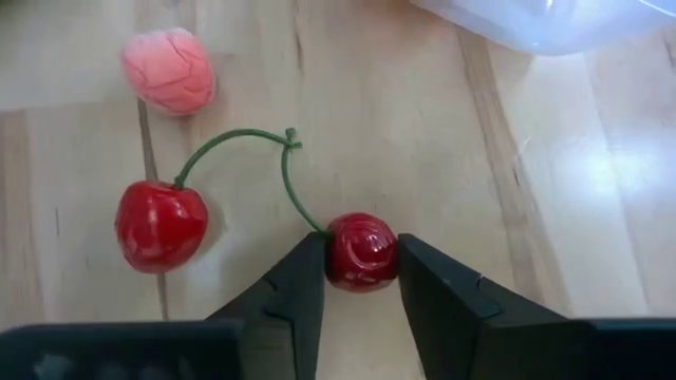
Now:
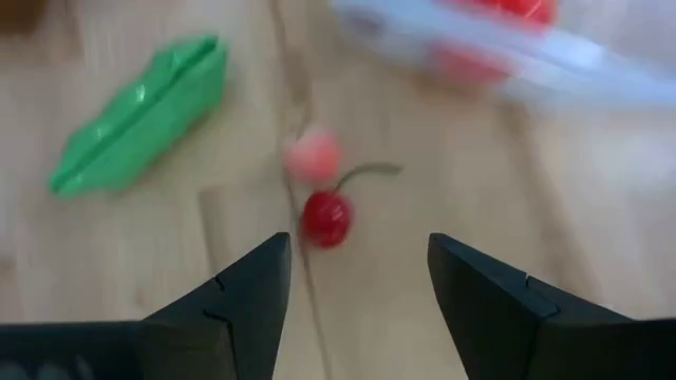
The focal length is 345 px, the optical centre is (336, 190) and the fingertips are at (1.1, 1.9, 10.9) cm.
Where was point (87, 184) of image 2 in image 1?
out of view
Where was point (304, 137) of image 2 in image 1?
[147, 35]
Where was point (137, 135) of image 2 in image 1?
out of view
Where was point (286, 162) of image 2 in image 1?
[127, 74]
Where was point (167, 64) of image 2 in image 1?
out of view
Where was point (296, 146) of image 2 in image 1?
[133, 46]
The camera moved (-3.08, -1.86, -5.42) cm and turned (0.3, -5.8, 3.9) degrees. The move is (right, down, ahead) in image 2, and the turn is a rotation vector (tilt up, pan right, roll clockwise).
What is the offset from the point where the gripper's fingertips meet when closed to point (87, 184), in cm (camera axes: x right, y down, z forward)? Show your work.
Same point in image 1: out of view, so can't triangulate
Depth: about 14.0 cm
Right of the camera: about -10.3 cm
Down from the camera: about -0.3 cm
Offset = (right, down, depth) - fingertips = (-10.3, -0.3, 14.0) - (1.1, 1.9, 10.9) = (-11.4, -2.2, 3.1) cm
Would closing now pinch that exact spot? no
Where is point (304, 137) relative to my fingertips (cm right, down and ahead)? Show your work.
Same point in image 1: (147, 35)
Lens distortion: small
Corrected for the turn = (147, 35) rotated by (-0.3, 5.8, -3.9) degrees = (181, 56)
Disparity in x = 181 - 304 = -123 px
Pixels from centre = 181 - 336 = -155 px
Depth = (focal length * move right - pixels from centre * move ahead) / disparity = (345 * (-3.08) - (-155) * (-5.42)) / (-123) = (-1062.6 - 840.1) / (-123) = -1902.7 / (-123) = 15.5 cm
Right of the camera = (x - centre x) * depth / focal length = (304 - 336) * 15.5 / 345 = -1.4 cm
Down from the camera = (y - centre y) * depth / focal length = (137 - 190) * 15.5 / 345 = -2.4 cm
Offset = (right, down, depth) - fingertips = (-1.4, -2.4, 15.5) - (1.1, 1.9, 10.9) = (-2.5, -4.3, 4.6) cm
Would closing now pinch that exact spot? no
